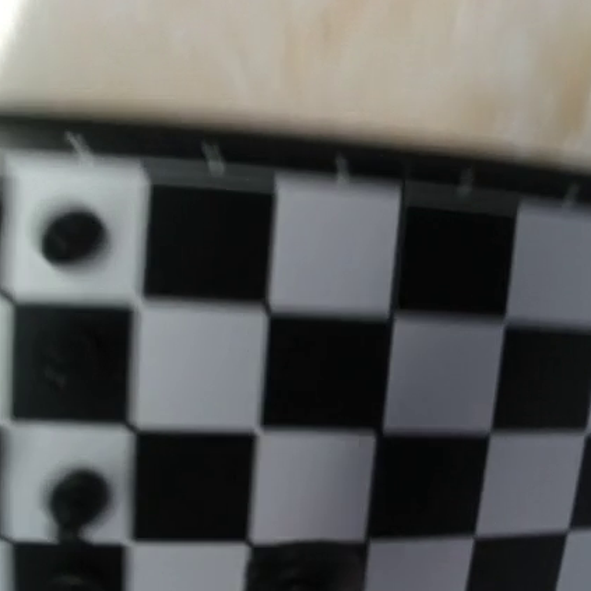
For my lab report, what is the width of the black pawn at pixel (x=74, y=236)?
1.4 cm
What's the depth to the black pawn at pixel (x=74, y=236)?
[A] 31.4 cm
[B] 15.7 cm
B
